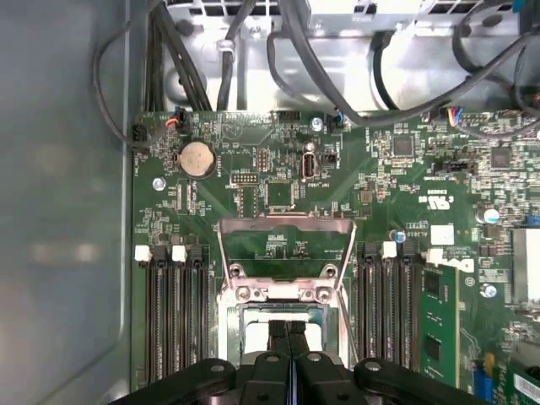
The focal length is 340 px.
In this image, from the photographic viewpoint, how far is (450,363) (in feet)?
0.54

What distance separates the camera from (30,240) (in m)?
0.12

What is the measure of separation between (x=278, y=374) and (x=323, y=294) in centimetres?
9.7

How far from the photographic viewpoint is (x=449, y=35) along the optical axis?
21.6 cm

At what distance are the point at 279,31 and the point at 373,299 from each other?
0.570 ft

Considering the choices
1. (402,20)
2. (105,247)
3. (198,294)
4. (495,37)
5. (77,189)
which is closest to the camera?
(402,20)

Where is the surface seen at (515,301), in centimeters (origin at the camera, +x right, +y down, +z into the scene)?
(14.5, 5.6, 19.4)

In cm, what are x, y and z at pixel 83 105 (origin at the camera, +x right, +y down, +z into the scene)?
(-8.5, -4.7, 15.4)

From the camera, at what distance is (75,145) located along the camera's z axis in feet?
0.48

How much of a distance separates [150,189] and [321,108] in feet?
0.38

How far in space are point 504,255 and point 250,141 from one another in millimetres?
165

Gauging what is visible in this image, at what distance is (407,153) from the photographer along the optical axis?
0.652 ft

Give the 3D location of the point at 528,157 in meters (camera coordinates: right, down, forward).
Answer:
(0.155, -0.029, 0.197)

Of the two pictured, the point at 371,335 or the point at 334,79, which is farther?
the point at 334,79

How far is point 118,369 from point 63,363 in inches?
2.11

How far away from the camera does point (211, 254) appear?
0.20m

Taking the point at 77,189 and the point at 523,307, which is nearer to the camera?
the point at 77,189

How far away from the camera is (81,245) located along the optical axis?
0.15 meters

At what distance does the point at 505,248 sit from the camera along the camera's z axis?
0.641ft

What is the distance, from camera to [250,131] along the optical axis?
201 millimetres

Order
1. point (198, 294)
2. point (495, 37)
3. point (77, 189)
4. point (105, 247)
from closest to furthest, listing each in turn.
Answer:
point (77, 189), point (105, 247), point (198, 294), point (495, 37)

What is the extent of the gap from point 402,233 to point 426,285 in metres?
0.03
